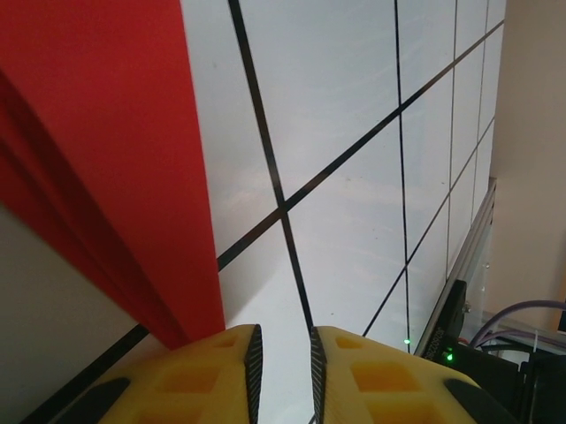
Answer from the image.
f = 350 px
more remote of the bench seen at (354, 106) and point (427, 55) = Point (427, 55).
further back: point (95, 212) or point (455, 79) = Point (455, 79).
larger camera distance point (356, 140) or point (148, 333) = Point (356, 140).
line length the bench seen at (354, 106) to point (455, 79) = 15.3 centimetres.
